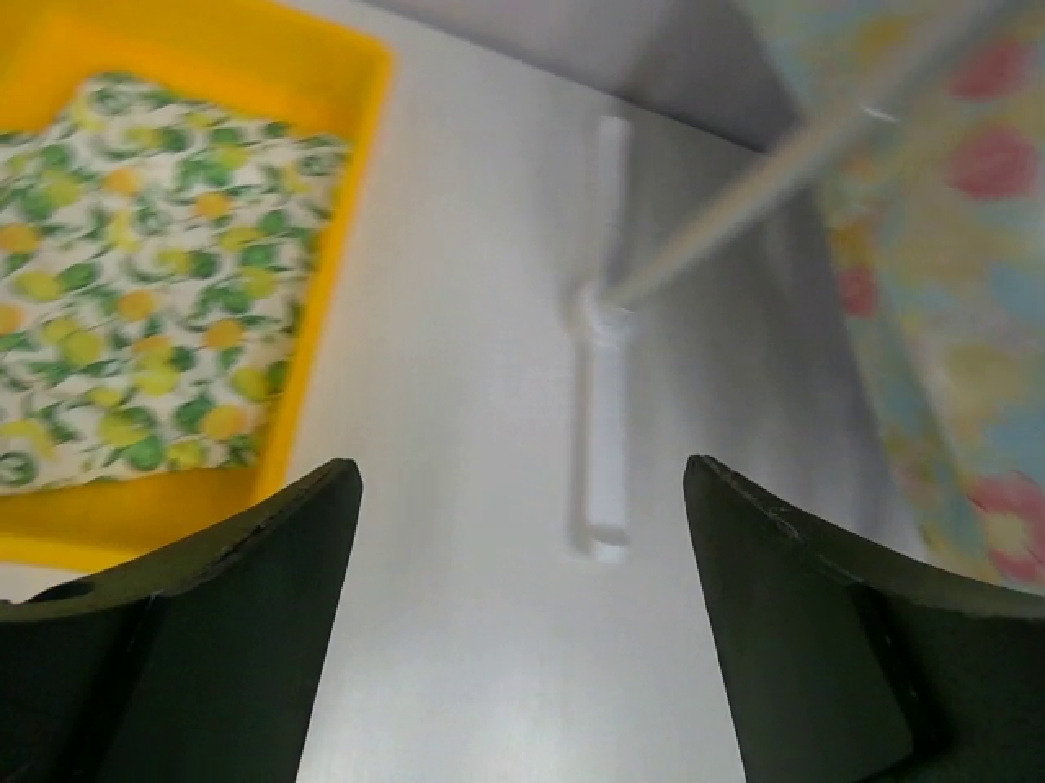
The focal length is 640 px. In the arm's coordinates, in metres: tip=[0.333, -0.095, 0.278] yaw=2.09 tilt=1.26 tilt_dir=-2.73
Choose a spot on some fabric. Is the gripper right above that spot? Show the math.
Fabric: pixel (165, 216)
Going straight down, the gripper lands at: (377, 567)
Error right in the image ≈ -0.149 m
Error up in the image ≈ 0.207 m
Image right, in the arm's axes = (cos(yaw), sin(yaw)) = (cos(2.09), sin(2.09)) = (-0.496, 0.868)
Image up, in the arm's axes = (-sin(yaw), cos(yaw)) = (-0.868, -0.496)
Move = error right × image right + error up × image up = -0.149 × (-0.496, 0.868) + 0.207 × (-0.868, -0.496) = (-0.106, -0.232) m
Goal = tip + move = (0.333, -0.095) + (-0.106, -0.232) = (0.227, -0.327) m
Distance to move = √((-0.106)² + (-0.232)²) = 0.255 m
Lined up (within 0.02 m)? 0.255 ≥ 0.02, so no
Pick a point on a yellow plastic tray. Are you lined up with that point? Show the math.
Yellow plastic tray: pixel (258, 57)
Going straight down, the gripper lands at: (377, 567)
Error right in the image ≈ -0.114 m
Error up in the image ≈ 0.347 m
Image right, in the arm's axes = (cos(yaw), sin(yaw)) = (cos(2.09), sin(2.09)) = (-0.496, 0.868)
Image up, in the arm's axes = (-sin(yaw), cos(yaw)) = (-0.868, -0.496)
Move = error right × image right + error up × image up = -0.114 × (-0.496, 0.868) + 0.347 × (-0.868, -0.496) = (-0.245, -0.271) m
Goal = tip + move = (0.333, -0.095) + (-0.245, -0.271) = (0.088, -0.366) m
Distance to move = √((-0.245)² + (-0.271)²) = 0.365 m
Lined up (within 0.02 m)? 0.365 ≥ 0.02, so no
